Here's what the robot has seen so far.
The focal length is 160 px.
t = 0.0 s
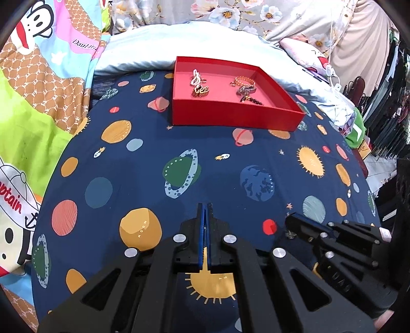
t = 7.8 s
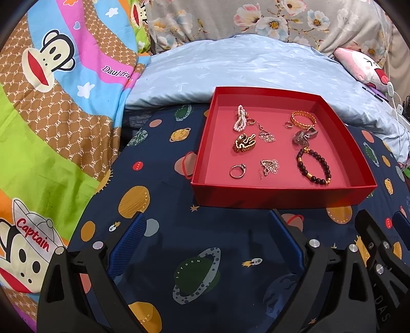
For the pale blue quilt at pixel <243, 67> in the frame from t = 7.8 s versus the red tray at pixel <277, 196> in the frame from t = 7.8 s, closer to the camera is the red tray.
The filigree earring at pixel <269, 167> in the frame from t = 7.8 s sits twenty-one centimetres from the camera.
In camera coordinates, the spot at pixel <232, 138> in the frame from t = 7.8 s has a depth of twenty-six centimetres.
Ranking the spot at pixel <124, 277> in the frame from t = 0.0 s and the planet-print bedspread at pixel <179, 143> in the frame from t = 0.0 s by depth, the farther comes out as the planet-print bedspread at pixel <179, 143> in the frame from t = 0.0 s.
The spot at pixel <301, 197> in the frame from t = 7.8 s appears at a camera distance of fourteen centimetres.
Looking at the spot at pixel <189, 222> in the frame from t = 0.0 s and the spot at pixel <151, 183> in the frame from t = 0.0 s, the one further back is the spot at pixel <151, 183> in the frame from t = 0.0 s.
